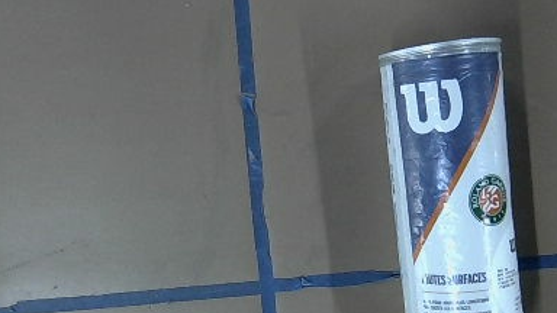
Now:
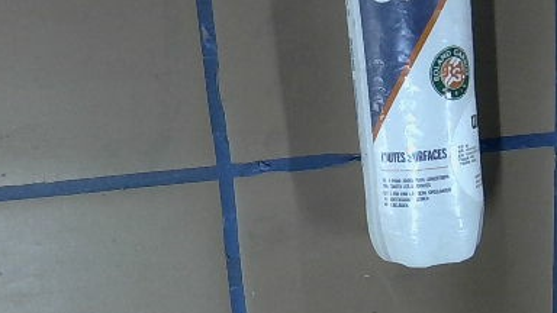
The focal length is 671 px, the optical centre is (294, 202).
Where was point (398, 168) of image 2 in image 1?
[438, 291]
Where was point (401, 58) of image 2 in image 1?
[440, 186]
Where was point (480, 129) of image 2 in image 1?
[518, 251]
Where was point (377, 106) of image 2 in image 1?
[417, 229]
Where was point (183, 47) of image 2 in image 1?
[231, 168]
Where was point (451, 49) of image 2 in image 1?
[489, 178]
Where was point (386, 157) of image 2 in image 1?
[427, 279]
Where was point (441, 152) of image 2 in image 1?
[481, 276]
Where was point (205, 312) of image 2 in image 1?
out of view
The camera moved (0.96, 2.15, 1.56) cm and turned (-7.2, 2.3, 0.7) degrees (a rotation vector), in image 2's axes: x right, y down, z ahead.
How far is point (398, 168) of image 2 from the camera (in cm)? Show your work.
Match in image 1: (438, 291)
Lens distortion: small
Corrected for the turn = (438, 291) rotated by (7.2, -2.3, -0.7) degrees = (409, 204)
Parallax in y = 204 - 168 = 36 px
Pixels from centre = 204 - 202 = 2 px
Depth = (focal length × move down - pixels from centre × move ahead) / parallax = (671 × 2.15 - 2 × 1.56) / 36 = (1442.65 - 3.12) / 36 = 1439.53 / 36 = 40.0 cm
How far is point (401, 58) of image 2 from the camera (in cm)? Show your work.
Match in image 1: (440, 186)
Lens distortion: small
Corrected for the turn = (440, 186) rotated by (7.2, -2.3, -0.7) degrees = (413, 100)
Parallax in y = 100 - 58 = 42 px
Pixels from centre = 100 - 202 = -102 px
Depth = (focal length × move down - pixels from centre × move ahead) / parallax = (671 × 2.15 - (-102) × 1.56) / 42 = (1442.65 - (-159.12)) / 42 = 1601.77 / 42 = 38.1 cm
